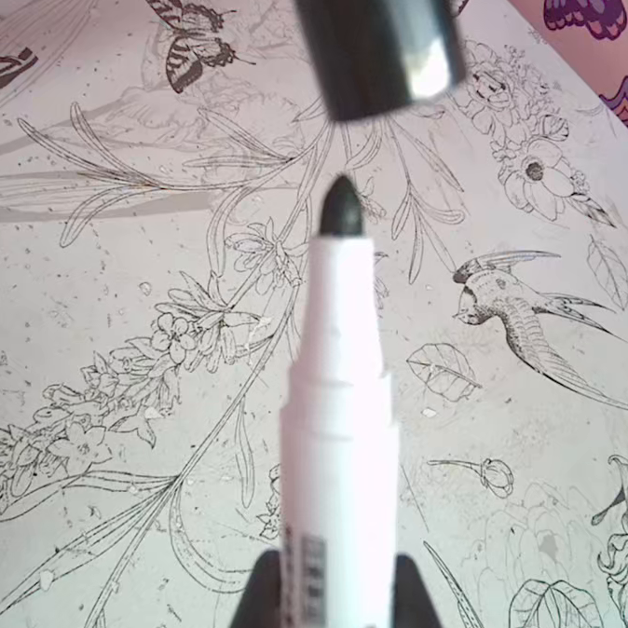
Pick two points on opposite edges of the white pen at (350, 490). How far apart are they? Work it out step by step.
Real size: about 1.3 cm
Opposite edges: (281, 490), (396, 490)
Size in the image = 396 - 281 = 115 px
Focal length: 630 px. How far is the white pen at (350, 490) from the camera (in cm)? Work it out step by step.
Depth = focal length * real size / size in the image = 630 * 1.3 / 115 = 7.1 cm
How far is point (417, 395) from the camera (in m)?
0.347
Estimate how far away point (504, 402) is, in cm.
37.3
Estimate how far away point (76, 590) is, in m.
0.235
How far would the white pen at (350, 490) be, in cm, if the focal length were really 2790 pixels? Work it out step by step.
Depth = focal length * real size / size in the image = 2790 * 1.3 / 115 = 31.5 cm
